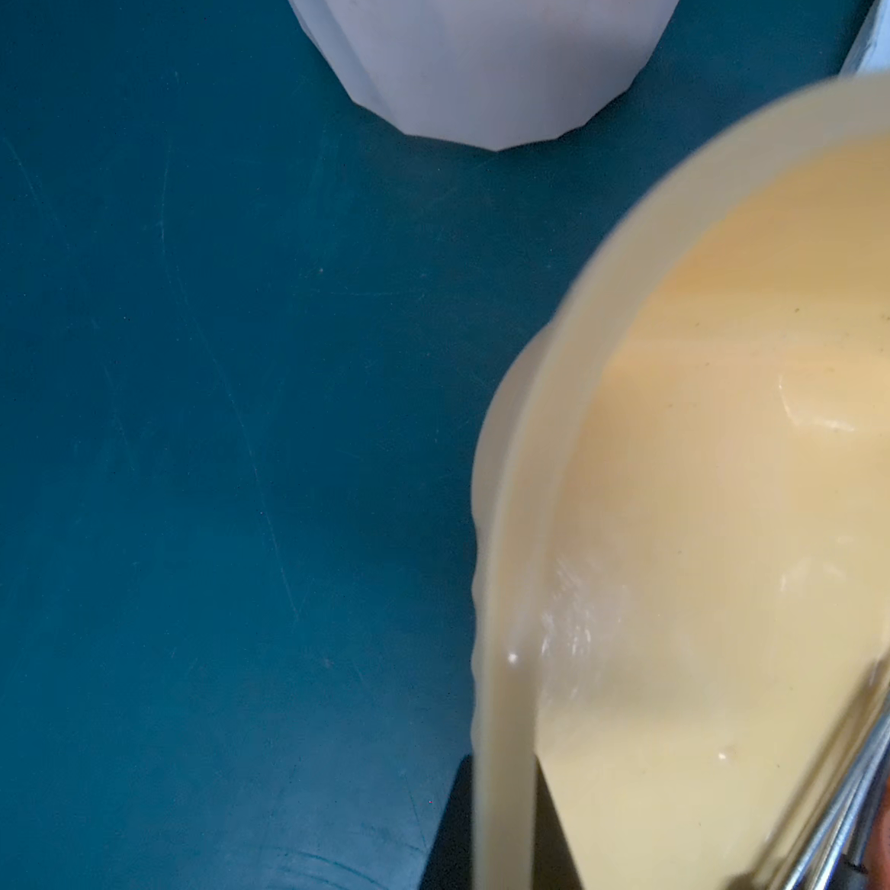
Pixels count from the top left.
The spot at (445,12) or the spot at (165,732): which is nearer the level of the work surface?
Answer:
the spot at (165,732)
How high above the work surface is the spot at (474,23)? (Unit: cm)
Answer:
6.1 cm
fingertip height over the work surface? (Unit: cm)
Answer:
8.2 cm
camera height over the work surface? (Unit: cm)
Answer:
18.3 cm
